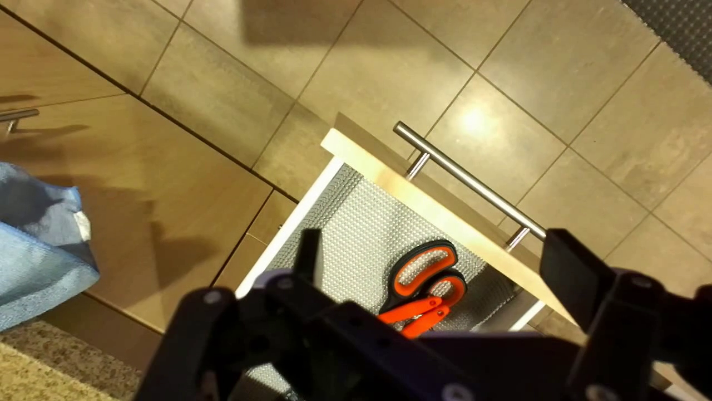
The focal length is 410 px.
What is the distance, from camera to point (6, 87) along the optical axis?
701 millimetres

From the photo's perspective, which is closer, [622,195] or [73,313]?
[73,313]

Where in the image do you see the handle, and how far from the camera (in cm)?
(473, 181), 38.6 cm

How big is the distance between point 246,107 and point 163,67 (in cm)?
23.5

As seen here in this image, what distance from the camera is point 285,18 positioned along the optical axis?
3.492ft

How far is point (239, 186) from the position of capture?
96.6 centimetres

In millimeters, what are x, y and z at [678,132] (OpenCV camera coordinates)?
(893, -191, 1140)

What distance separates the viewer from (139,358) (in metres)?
0.443

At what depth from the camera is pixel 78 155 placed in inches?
26.44

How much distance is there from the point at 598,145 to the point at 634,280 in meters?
1.201

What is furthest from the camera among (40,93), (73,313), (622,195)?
(622,195)

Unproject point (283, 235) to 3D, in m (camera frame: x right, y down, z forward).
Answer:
(-0.072, 0.033, 0.395)

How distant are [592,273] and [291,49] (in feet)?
3.548

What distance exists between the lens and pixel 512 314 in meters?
0.445

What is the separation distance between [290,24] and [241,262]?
26.43 inches

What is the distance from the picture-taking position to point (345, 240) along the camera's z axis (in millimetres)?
467

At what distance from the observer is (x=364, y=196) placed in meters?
0.452

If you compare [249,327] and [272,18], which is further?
[272,18]
